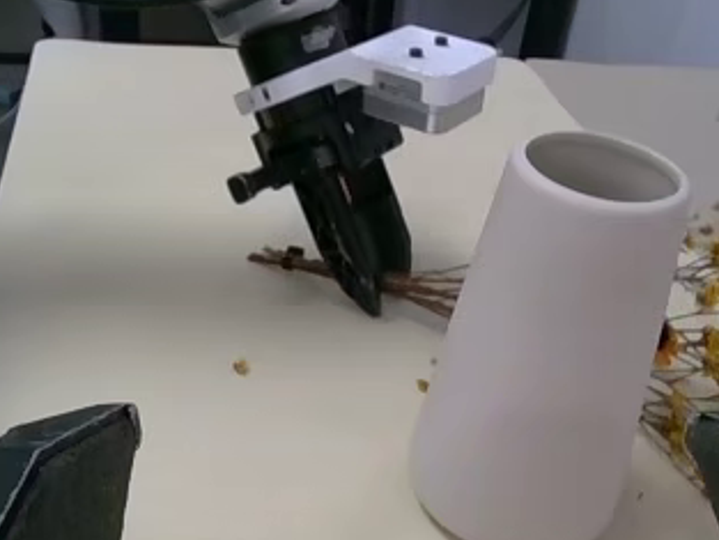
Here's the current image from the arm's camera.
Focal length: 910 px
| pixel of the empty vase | 552,355 |
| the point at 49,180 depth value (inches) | 21.0 |
